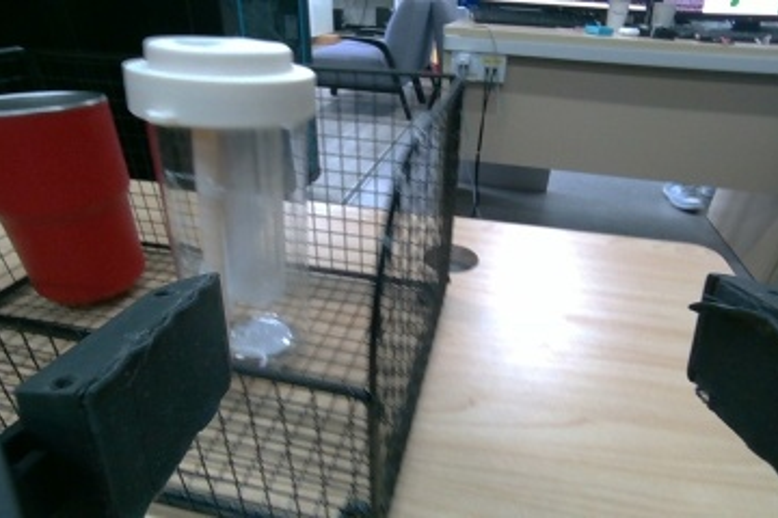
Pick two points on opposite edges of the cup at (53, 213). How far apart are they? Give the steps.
Physical size ≈ 14.9 cm
Edge pixels: (31, 94), (71, 306)
Apparent size = √((71 - 31)² + (306 - 94)²) = 216 px
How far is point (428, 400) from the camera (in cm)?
28.0
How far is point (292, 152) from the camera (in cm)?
22.7
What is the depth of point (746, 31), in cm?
152.7
